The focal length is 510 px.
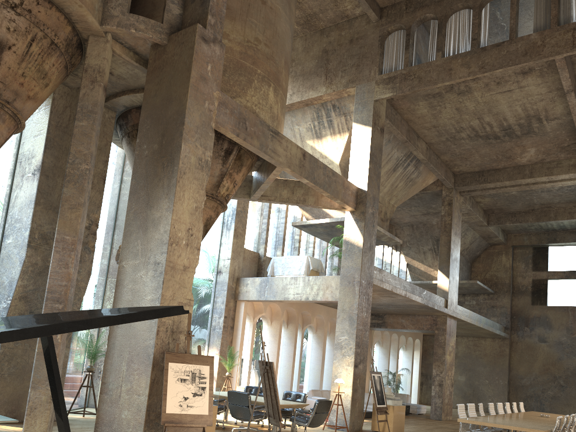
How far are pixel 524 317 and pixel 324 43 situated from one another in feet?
59.0

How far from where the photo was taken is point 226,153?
11.0m

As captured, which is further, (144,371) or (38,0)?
(38,0)

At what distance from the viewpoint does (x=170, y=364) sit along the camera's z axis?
661 cm

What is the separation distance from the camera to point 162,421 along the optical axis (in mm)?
6227

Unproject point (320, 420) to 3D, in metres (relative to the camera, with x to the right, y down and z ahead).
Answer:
(0.65, 4.10, 9.86)

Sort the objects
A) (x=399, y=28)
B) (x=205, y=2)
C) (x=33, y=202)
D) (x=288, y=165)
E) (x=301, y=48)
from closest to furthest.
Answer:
(x=205, y=2) → (x=33, y=202) → (x=288, y=165) → (x=399, y=28) → (x=301, y=48)

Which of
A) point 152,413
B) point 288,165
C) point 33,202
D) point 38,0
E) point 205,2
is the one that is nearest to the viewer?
point 152,413

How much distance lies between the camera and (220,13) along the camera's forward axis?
28.4 feet

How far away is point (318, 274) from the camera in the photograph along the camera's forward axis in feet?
52.3

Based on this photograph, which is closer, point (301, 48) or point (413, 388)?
point (301, 48)

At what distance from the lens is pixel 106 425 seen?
699 centimetres

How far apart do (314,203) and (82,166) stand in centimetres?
691

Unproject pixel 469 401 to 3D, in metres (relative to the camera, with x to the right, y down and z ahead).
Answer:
(9.54, 9.67, 25.80)

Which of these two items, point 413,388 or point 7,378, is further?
point 413,388

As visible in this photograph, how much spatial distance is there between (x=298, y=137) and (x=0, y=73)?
10.3 metres

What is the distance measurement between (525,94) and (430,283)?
512 inches

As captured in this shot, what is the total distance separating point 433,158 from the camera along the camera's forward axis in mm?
18454

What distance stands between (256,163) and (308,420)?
6.37 m

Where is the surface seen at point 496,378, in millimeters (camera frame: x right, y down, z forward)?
(10710, 8307, 25408)

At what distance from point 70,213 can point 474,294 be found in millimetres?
24134

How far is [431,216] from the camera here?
936 inches

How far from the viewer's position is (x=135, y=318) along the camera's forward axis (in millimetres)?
682
